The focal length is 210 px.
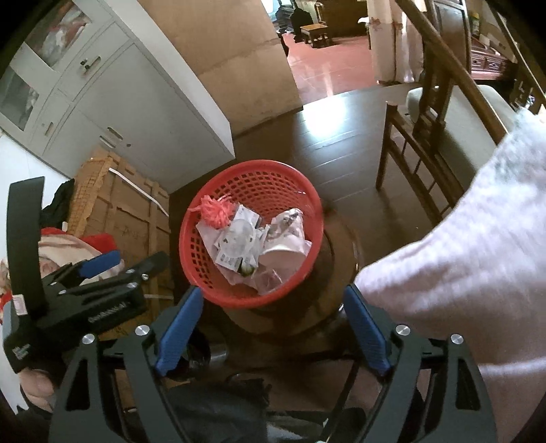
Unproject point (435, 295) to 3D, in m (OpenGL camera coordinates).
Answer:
(0.097, -0.038, -0.094)

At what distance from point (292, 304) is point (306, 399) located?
20.56 inches

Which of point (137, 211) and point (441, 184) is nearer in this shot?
point (441, 184)

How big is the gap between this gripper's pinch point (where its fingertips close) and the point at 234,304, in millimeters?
124

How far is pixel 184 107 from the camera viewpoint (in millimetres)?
730

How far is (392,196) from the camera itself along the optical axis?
768 millimetres

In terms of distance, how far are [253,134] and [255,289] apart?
1147 mm

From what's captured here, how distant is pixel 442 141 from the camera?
0.999ft

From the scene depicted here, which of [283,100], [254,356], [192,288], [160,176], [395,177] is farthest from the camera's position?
[283,100]

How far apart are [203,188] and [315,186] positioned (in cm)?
69.2

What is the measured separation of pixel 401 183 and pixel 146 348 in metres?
0.96

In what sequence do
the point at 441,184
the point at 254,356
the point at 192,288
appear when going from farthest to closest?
1. the point at 254,356
2. the point at 441,184
3. the point at 192,288

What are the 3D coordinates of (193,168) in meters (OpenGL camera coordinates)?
(-0.449, 0.355, -1.075)

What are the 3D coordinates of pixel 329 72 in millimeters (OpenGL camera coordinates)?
(491, 1427, -1433)

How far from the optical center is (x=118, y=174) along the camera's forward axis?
759 millimetres

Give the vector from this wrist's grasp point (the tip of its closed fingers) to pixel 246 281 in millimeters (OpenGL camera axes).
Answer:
(-44, -41, -191)

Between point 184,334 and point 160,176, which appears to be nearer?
point 184,334

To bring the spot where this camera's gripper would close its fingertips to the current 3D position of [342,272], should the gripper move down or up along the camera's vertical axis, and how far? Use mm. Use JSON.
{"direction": "down", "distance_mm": 41}

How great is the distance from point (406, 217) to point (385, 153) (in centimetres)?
28.8

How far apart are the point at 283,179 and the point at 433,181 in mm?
386

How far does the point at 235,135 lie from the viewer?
1.26 m

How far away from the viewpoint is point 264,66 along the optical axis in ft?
3.13

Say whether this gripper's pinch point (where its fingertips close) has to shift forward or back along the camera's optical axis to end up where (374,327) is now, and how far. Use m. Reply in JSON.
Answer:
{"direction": "back", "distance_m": 0.052}

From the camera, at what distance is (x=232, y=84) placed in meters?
1.01

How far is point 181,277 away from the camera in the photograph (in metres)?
0.94

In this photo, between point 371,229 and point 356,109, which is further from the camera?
point 356,109

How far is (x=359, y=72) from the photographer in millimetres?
1327
